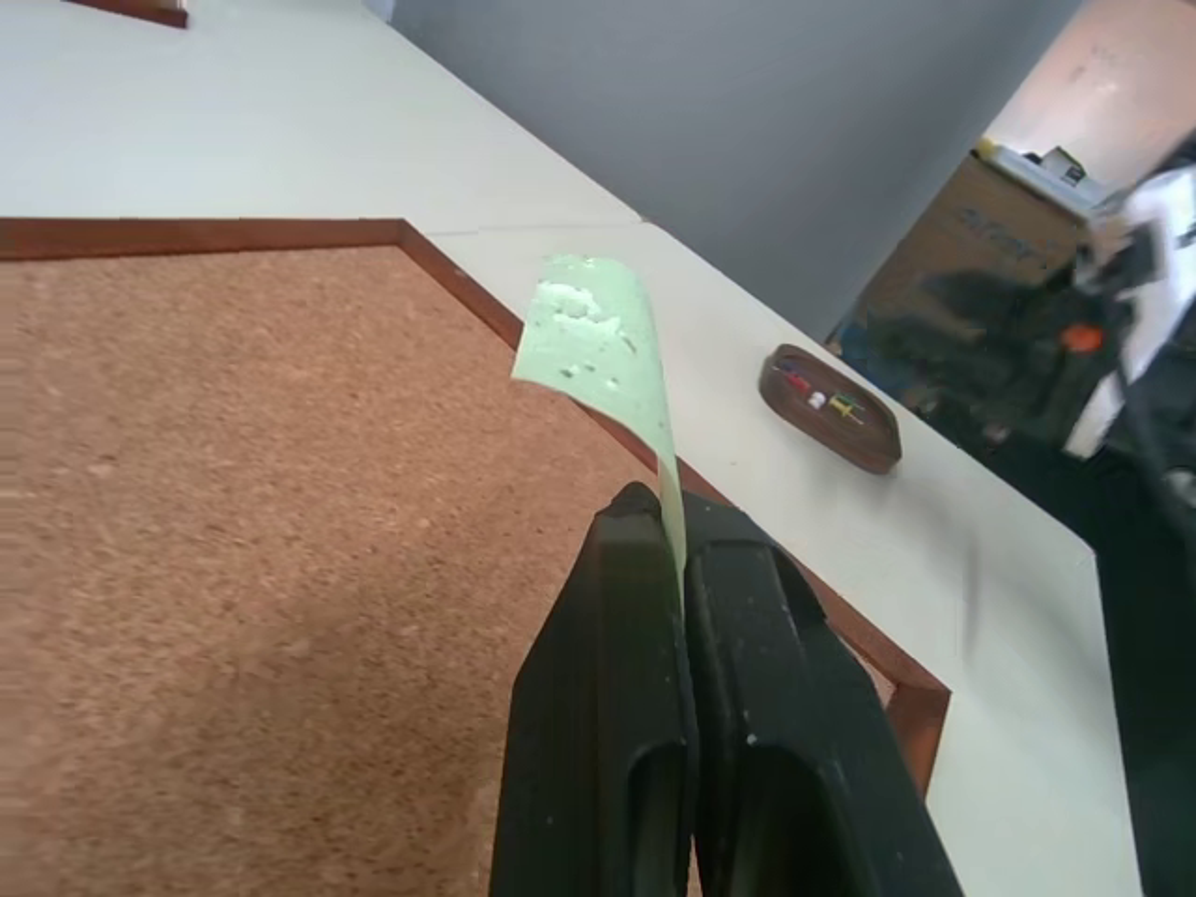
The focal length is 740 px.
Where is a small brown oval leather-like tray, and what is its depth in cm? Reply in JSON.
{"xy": [849, 421], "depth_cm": 41.5}
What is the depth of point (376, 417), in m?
0.219
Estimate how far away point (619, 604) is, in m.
0.066
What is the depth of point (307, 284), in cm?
25.5
